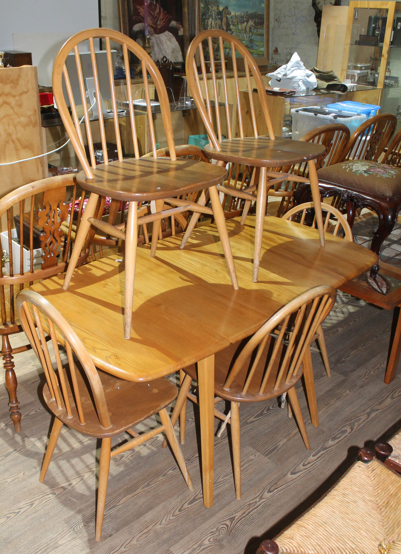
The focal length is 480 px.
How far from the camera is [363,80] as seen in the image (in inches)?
174

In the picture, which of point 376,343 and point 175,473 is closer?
point 175,473

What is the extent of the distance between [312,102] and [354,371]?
204cm

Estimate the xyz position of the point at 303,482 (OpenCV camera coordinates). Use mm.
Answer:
(373, 745, 1738)

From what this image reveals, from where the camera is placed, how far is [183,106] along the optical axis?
318 centimetres

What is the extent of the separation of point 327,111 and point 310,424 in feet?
7.69

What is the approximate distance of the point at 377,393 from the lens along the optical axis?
86.8 inches

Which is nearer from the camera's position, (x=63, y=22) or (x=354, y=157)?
(x=354, y=157)

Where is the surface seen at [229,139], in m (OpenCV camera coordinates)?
(0.12, -0.56, 1.96)

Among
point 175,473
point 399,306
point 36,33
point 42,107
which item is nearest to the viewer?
point 175,473

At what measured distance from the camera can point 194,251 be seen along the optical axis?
189 cm

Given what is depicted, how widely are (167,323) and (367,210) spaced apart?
3.49m

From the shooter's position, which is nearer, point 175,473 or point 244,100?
point 175,473

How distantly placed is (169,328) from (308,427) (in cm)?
93

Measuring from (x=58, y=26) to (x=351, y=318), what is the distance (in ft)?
12.7

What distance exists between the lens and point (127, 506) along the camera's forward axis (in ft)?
5.30

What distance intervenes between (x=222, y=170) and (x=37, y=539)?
1317 millimetres

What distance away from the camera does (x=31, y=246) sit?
1.59 meters

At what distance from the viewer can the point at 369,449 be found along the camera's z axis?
138 cm

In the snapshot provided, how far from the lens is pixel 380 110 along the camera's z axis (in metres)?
4.16

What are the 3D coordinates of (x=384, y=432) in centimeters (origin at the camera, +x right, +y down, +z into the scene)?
(76, 64, 198)

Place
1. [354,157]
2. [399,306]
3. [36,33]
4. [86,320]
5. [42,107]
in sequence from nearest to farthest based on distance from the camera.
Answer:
[86,320] < [399,306] < [42,107] < [354,157] < [36,33]

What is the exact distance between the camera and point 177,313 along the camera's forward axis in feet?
4.86
